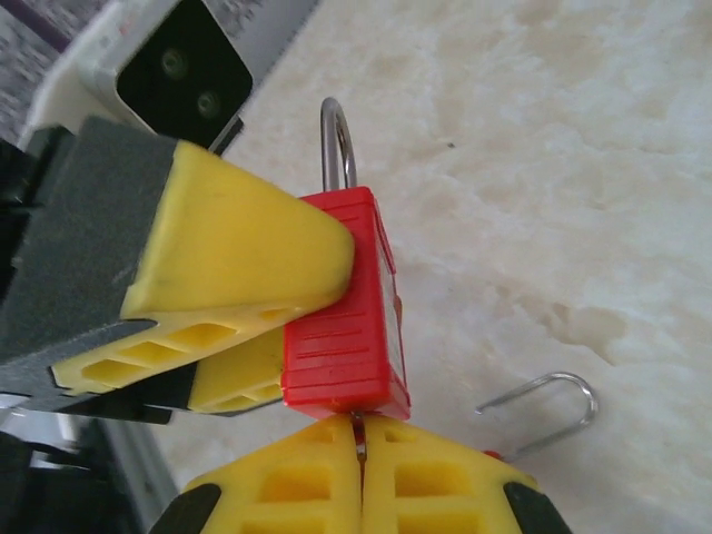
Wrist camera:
**Is it more than 200 mm from the camera to the key at pixel x=358, y=431? Return a boolean.**
False

**From where this photo was taken, how far away is point x=345, y=209?**
~93 mm.

**Estimate the true distance between the key at pixel x=358, y=431 and point x=661, y=433.**
~191 mm.

**Checking: how far is point x=279, y=161 from my camera right now?**
~491 mm.

**At what distance from the camera does point x=355, y=456 appear?**
~72 mm.

